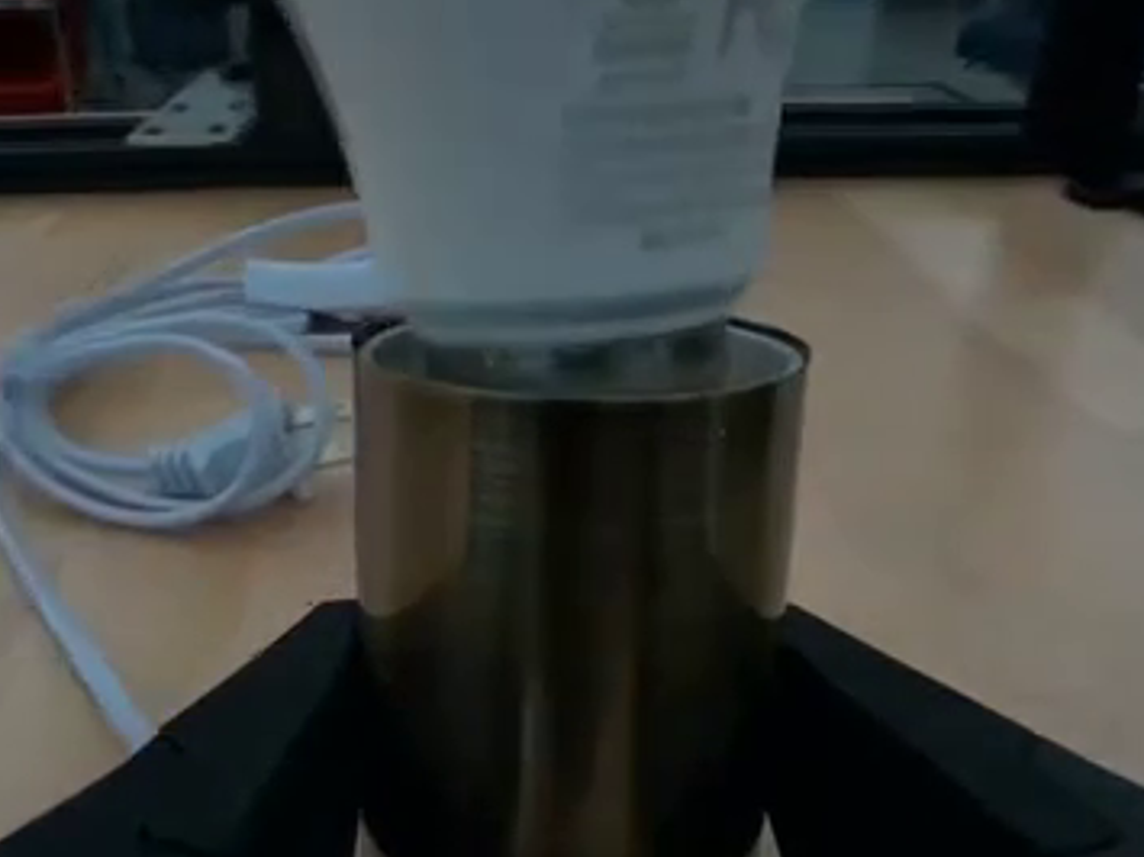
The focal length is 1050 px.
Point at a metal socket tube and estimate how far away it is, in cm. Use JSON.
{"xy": [578, 478], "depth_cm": 7.6}
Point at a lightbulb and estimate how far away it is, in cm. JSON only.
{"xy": [549, 24], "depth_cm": 6.6}
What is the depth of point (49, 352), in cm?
29.4
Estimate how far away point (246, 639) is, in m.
0.204
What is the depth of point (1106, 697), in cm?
18.6
